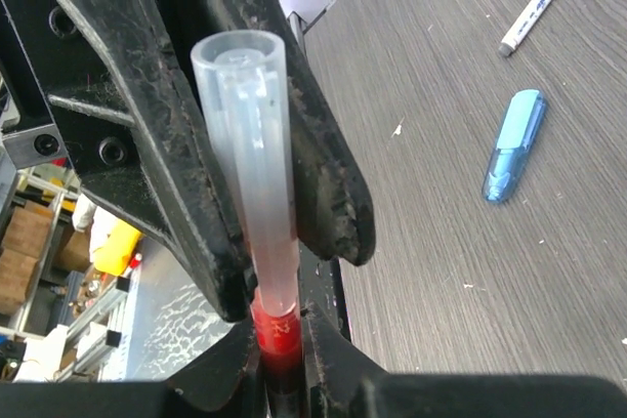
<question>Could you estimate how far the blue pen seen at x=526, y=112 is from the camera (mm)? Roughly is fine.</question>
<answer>322 millimetres</answer>
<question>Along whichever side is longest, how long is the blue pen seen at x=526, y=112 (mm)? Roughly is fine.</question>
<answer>89 millimetres</answer>
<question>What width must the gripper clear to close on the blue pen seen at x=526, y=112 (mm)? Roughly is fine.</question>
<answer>24 millimetres</answer>
